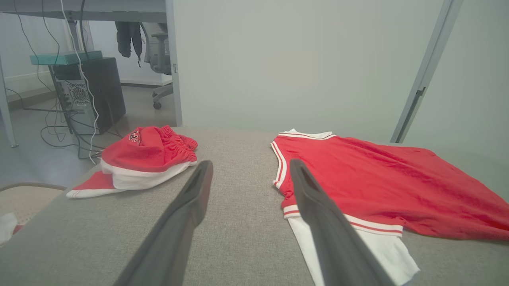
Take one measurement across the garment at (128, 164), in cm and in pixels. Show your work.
True size ≈ 8.4 cm
Edge pixels: (116, 142), (143, 189)
Apparent size = √((143 - 116)² + (189 - 142)²) = 54 px
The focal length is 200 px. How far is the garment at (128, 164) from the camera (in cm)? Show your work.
Depth = focal length × true size / apparent size = 200 × 8.4 / 54 = 31.1 cm
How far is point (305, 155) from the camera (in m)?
0.409
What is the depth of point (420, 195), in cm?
31.5
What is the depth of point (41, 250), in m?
0.220
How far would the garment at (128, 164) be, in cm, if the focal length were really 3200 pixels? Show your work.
Depth = focal length × true size / apparent size = 3200 × 8.4 / 54 = 497.8 cm
